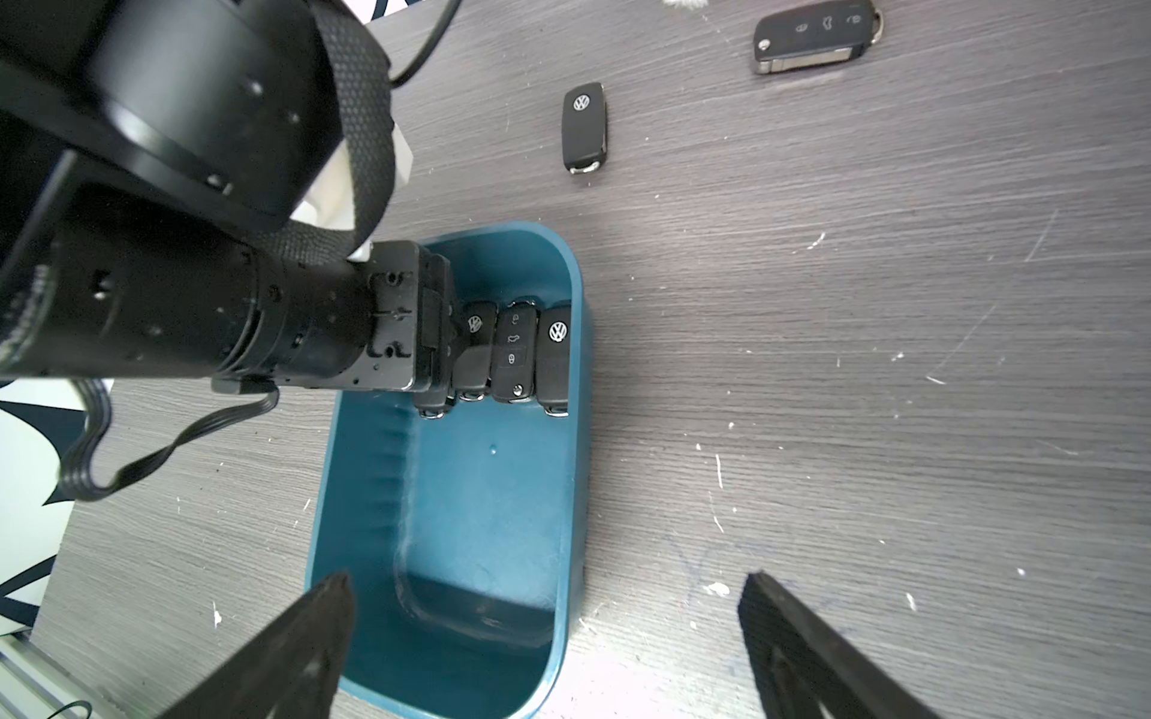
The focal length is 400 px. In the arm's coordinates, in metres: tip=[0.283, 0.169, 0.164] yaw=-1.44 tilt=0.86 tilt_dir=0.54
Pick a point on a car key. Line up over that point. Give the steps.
Car key: at (821, 33)
Spot straight below the gripper: (674, 536)
Gap right in the picture ~ 0.115 m
Gap up in the picture ~ 0.274 m
Picture right, in the arm's axes = (cos(yaw), sin(yaw)) = (cos(-1.44), sin(-1.44)) = (0.130, -0.991)
Picture up, in the arm's axes = (-sin(yaw), cos(yaw)) = (0.991, 0.130)
Move = gap right * picture right + gap up * picture up = 0.115 * (0.130, -0.991) + 0.274 * (0.991, 0.130) = (0.286, -0.078) m
New position = tip + move = (0.283, 0.169) + (0.286, -0.078) = (0.569, 0.091) m
Length of the move = sqrt(0.286**2 + (-0.078)**2) = 0.296 m
Lined up before the move (within 0.02 m)? 0.296 >= 0.02, so no
